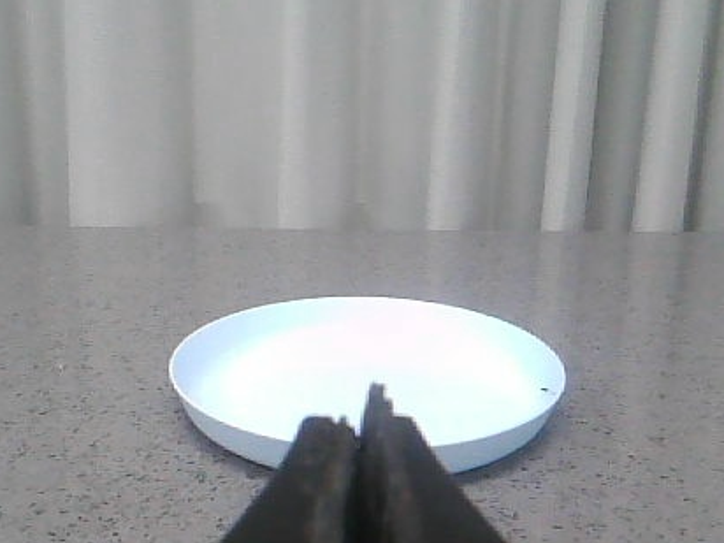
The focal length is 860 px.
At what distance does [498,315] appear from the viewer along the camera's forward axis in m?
0.545

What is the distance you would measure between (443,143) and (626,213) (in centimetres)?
18.8

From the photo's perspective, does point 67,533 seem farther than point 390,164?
No

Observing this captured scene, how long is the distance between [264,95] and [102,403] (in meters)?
0.398

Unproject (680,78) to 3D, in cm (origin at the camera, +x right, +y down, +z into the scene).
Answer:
(27.5, -16.6, 74.9)

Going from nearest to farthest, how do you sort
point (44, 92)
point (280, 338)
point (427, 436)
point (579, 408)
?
1. point (427, 436)
2. point (579, 408)
3. point (280, 338)
4. point (44, 92)

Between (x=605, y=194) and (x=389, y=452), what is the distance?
722 mm

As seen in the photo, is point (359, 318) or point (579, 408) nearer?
point (579, 408)

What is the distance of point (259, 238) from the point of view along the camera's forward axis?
0.730 metres

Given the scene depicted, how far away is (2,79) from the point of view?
0.729 metres

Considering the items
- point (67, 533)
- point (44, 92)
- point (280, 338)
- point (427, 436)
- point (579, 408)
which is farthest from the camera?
point (44, 92)

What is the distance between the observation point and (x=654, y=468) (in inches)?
13.97

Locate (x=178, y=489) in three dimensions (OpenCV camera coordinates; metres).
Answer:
(-0.070, 0.084, 0.331)

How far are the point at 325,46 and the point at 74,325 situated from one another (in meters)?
0.338

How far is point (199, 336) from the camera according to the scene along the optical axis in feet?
1.432

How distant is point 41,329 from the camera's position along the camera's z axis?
1.640 ft

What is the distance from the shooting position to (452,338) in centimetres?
47.4

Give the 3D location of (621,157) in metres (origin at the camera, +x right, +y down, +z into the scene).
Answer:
(0.233, -0.103, 0.779)

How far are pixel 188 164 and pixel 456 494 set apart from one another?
0.695 metres

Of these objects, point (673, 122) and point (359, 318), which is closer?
point (359, 318)

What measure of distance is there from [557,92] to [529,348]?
376mm

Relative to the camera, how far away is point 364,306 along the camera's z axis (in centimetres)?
49.8

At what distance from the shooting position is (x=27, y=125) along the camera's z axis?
2.445ft
